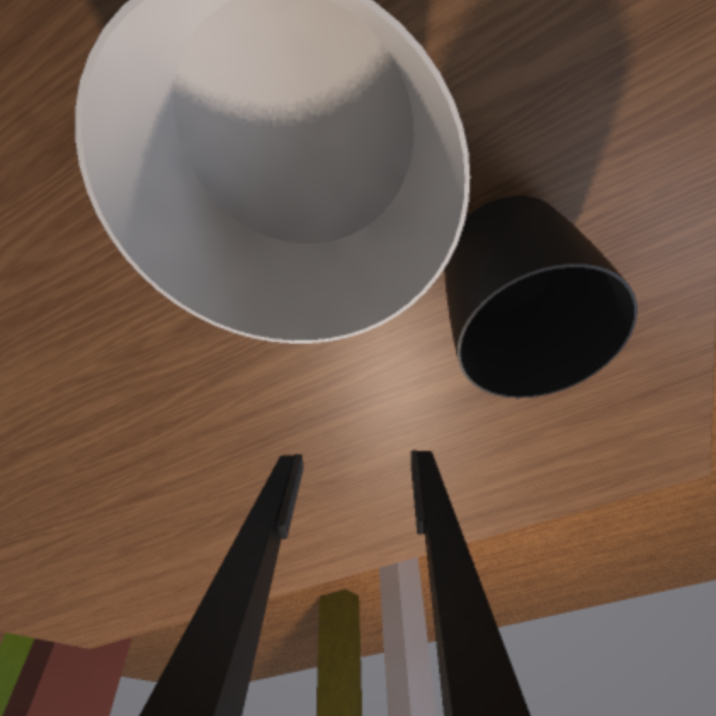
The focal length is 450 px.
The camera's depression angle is 46°.
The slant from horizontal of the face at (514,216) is 84°.
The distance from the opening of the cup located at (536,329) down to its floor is 7.4 cm.
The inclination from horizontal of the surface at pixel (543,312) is 84°.
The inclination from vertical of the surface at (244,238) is 10°.
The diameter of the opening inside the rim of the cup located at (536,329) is 8.9 cm.
